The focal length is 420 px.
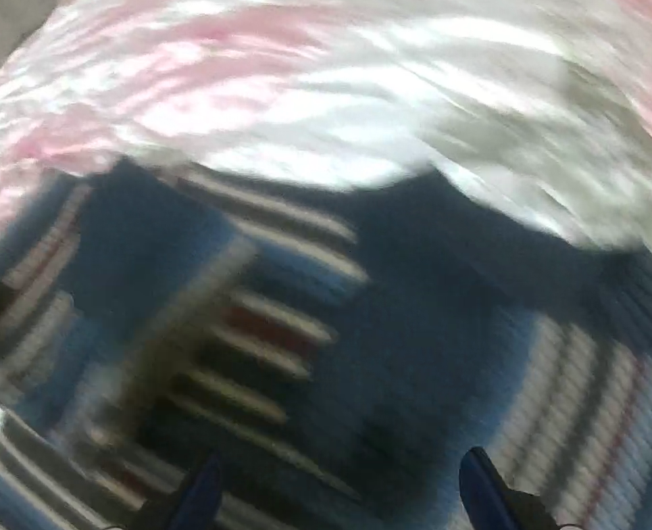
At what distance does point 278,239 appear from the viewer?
0.735ft

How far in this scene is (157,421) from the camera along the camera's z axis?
7.49 inches

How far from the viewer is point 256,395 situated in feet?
0.620

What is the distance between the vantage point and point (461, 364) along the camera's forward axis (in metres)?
0.180

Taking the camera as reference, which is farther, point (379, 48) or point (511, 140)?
point (379, 48)

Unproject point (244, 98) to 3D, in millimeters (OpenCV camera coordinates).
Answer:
(-58, -122, 281)

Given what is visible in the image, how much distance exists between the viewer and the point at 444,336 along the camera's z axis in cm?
18.8

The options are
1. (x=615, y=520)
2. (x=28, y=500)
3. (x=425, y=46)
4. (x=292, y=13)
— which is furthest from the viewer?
(x=292, y=13)

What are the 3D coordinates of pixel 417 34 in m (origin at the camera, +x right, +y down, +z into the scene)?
(0.067, -0.181, 0.280)

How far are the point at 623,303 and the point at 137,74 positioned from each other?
411 millimetres

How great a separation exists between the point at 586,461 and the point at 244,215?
21.8 centimetres

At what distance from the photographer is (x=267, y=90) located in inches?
11.02

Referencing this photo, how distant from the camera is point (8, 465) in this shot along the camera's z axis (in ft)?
0.614

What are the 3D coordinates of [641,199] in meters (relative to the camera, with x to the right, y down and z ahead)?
(0.186, -0.050, 0.196)

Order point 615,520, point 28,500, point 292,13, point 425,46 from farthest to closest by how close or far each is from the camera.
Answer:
point 292,13 → point 425,46 → point 28,500 → point 615,520

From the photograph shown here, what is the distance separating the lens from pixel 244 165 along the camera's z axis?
25.7 centimetres

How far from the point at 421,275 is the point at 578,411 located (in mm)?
102

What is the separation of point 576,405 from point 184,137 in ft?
0.961

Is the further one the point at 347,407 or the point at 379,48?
the point at 379,48

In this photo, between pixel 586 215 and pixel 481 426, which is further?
pixel 586 215

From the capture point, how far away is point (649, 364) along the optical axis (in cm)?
15.7

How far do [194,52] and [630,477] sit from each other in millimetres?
426

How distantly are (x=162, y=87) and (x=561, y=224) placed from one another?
311mm
